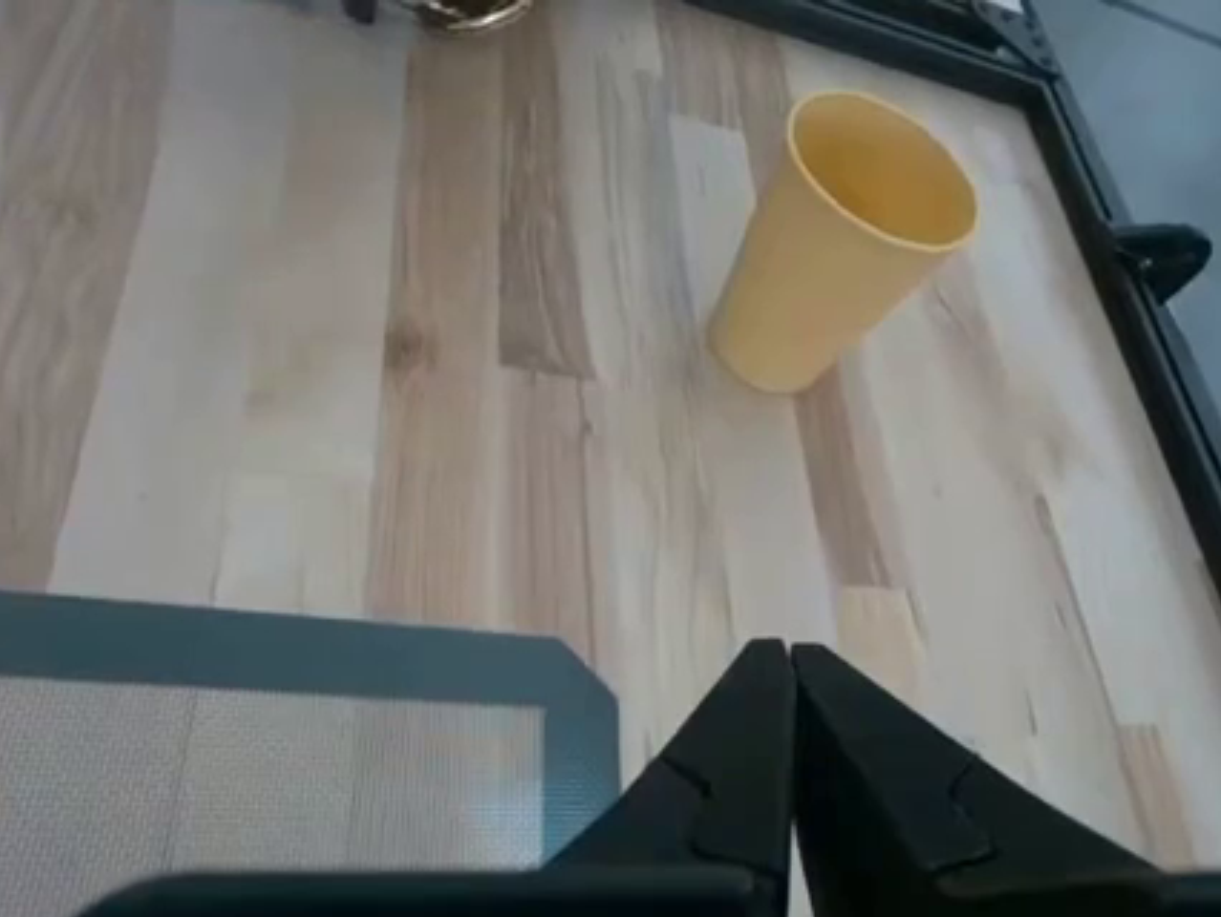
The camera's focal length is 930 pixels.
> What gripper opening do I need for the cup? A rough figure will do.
approximately 68 mm
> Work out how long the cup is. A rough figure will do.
approximately 118 mm
